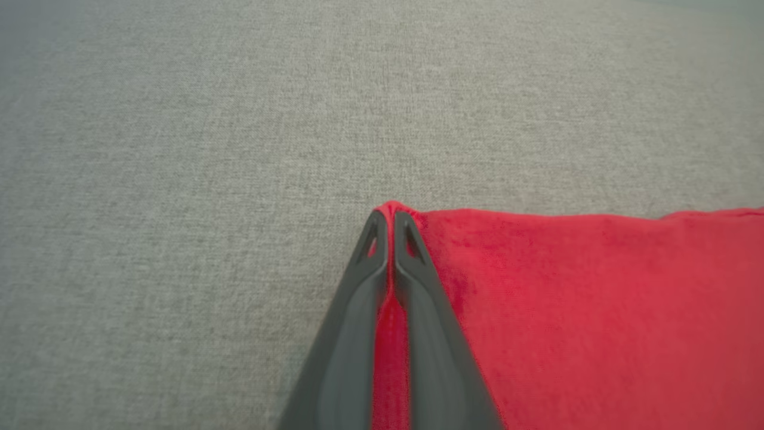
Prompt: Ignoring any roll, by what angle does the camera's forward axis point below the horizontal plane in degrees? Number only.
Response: 65

